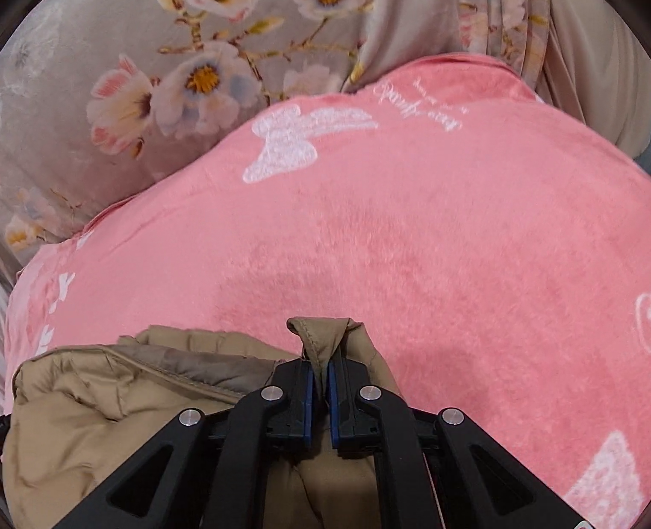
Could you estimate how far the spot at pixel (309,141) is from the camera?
~36.0 centimetres.
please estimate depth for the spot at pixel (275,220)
~25.3 centimetres.
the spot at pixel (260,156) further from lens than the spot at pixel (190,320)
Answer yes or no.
Yes.
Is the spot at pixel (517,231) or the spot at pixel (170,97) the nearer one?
The spot at pixel (517,231).
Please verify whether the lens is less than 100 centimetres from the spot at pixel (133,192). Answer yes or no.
Yes.
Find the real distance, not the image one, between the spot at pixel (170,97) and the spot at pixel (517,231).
~59.5 centimetres.
